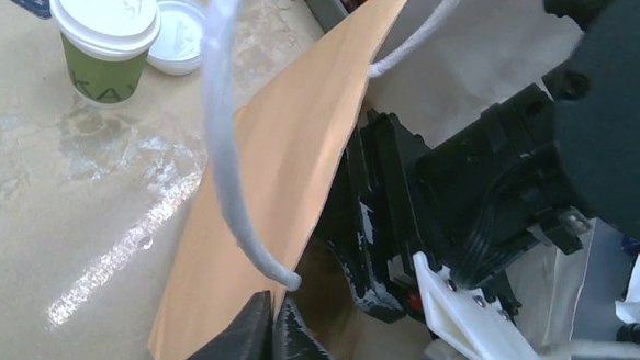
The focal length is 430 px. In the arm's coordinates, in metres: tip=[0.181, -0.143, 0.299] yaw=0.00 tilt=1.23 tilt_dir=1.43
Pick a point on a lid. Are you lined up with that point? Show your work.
Lid: pixel (104, 8)
Going straight down, the gripper lands at: (165, 358)
Error right in the picture ~ -0.094 m
Error up in the picture ~ 0.268 m
Picture right, in the arm's axes = (cos(yaw), sin(yaw)) = (cos(0.00), sin(0.00)) = (1.000, 0.000)
Picture up, in the arm's axes = (-sin(yaw), cos(yaw)) = (0.000, 1.000)
Move = error right * picture right + error up * picture up = -0.094 * (1.000, 0.000) + 0.268 * (0.000, 1.000) = (-0.094, 0.268) m
Goal = tip + move = (0.181, -0.143) + (-0.094, 0.268) = (0.087, 0.125) m
Length of the move = sqrt((-0.094)**2 + 0.268**2) = 0.284 m
Lined up (within 0.02 m)? 0.284 >= 0.02, so no
